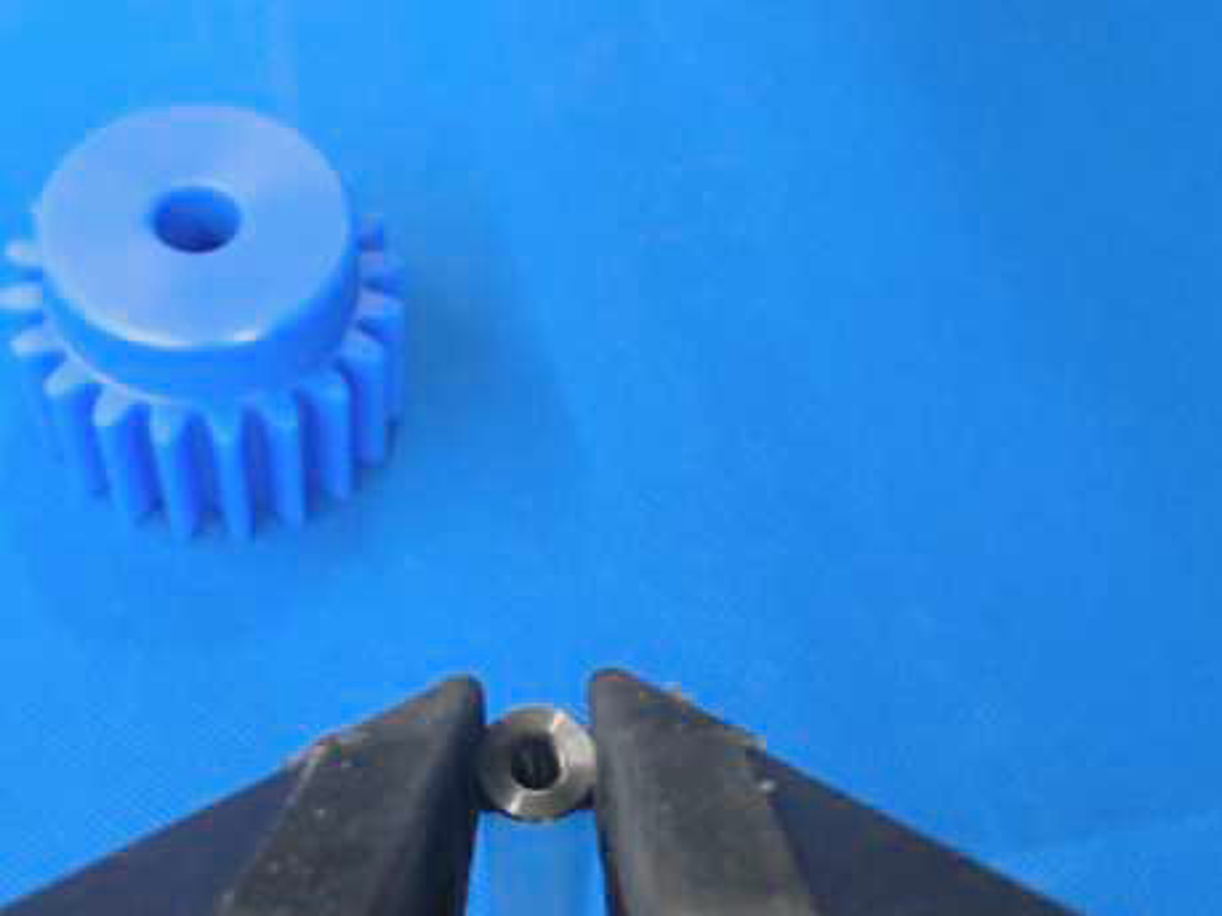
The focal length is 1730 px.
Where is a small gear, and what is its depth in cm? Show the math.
Location: (208, 307)
Edge pixels: (103, 128), (312, 505)
Apparent size = sqrt((312 - 103)**2 + (505 - 128)**2) = 431 px
Physical size ~ 7.2 cm
Distance = focal length * physical size / apparent size = 1730 * 7.2 / 431 = 28.9 cm
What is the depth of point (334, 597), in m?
0.300
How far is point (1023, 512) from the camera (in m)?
0.318
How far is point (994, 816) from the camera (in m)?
0.288
